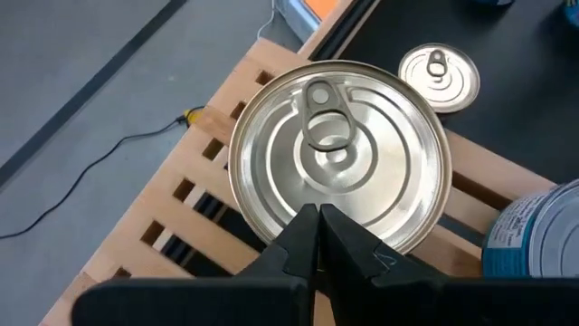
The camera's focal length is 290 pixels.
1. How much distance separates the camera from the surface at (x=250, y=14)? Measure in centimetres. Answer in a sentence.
The camera is 142.8 centimeters from the surface at (x=250, y=14).
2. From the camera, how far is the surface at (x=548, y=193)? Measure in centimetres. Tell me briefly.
About 12.3 centimeters.
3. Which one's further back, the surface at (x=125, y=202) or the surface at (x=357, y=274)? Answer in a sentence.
The surface at (x=125, y=202) is further away.
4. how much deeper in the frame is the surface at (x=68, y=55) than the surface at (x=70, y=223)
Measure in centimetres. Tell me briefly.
By about 23.6 centimeters.
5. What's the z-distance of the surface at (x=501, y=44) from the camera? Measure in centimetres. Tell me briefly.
Depth: 36.9 centimeters.
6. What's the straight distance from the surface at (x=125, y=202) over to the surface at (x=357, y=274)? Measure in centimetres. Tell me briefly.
Around 131.3 centimeters.
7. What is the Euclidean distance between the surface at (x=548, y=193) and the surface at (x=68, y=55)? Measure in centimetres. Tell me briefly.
Estimated: 182.0 centimeters.
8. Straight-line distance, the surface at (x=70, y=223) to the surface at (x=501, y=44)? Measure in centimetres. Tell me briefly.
Looks like 144.9 centimeters.
